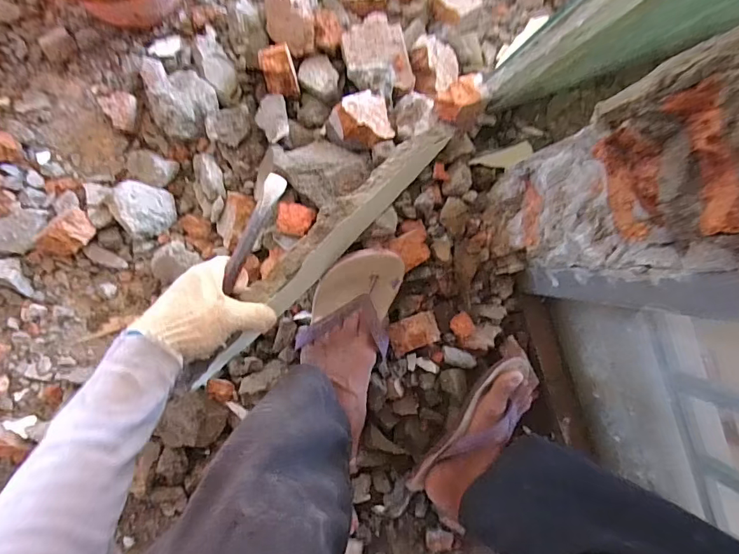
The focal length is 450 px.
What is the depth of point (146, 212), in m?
0.63
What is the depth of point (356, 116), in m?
0.59
